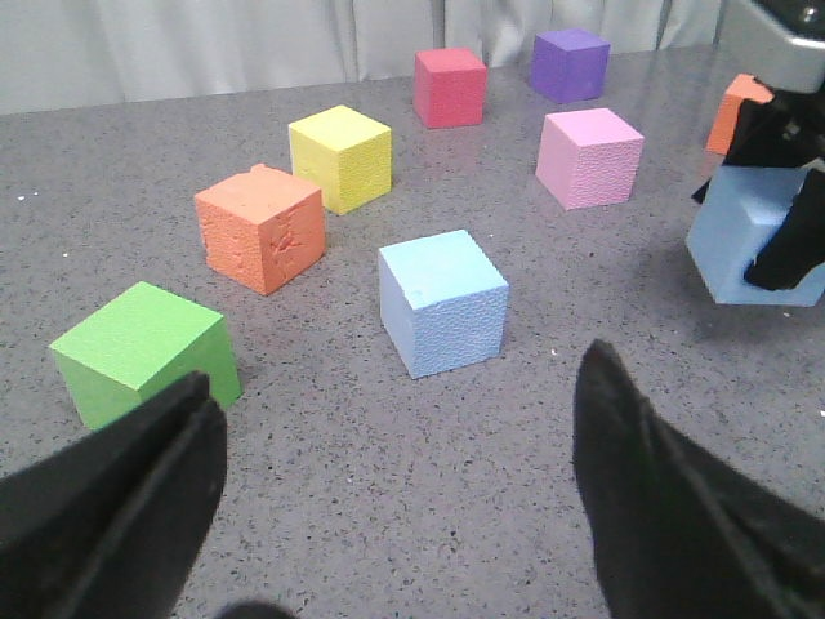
Input: Could you check which is nearer to the camera, the green cube at (150,335) or the red cube at (451,78)?
Output: the green cube
Input: How much jaw opening does the red cube at (451,78) require?
Output: 7.3 cm
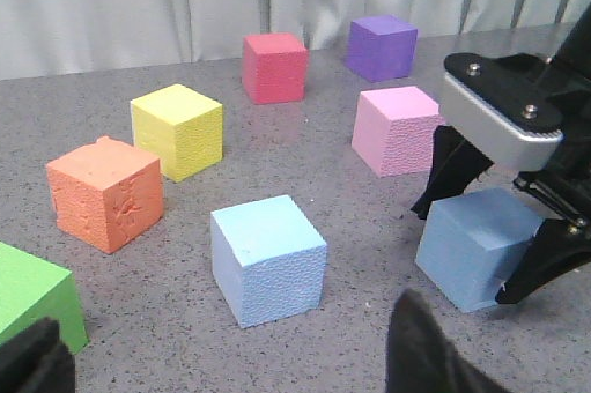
Input: Could you check which is nearer to the camera, the red cube at (276,59) or the green cube at (6,288)?
Output: the green cube
